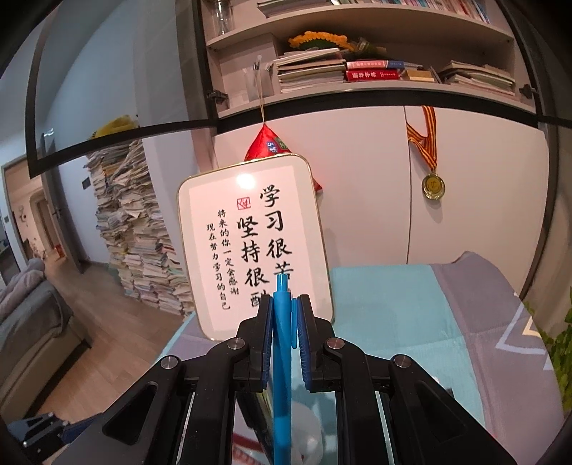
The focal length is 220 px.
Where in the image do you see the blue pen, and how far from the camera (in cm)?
(282,343), 11.0 cm

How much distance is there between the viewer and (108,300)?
1.371 m

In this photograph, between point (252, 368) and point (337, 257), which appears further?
point (337, 257)

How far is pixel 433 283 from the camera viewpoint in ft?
1.021

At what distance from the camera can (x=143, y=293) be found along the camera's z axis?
122.8 centimetres

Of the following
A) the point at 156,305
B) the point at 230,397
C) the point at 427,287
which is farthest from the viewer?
the point at 156,305

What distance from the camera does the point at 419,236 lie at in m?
0.518

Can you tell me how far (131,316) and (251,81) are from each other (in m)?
1.491

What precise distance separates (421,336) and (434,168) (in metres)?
0.394

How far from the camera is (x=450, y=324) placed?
229mm

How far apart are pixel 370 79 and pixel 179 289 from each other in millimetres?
1151

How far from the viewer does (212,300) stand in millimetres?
292

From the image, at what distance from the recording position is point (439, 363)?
0.610 feet

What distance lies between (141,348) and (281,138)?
3.944 feet

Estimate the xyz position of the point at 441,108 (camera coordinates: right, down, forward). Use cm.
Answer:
(37.8, -32.6, 35.2)

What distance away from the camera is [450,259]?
1.674 feet

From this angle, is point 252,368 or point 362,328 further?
point 362,328

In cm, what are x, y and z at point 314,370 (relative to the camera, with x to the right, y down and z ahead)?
(1.1, 4.5, 6.9)
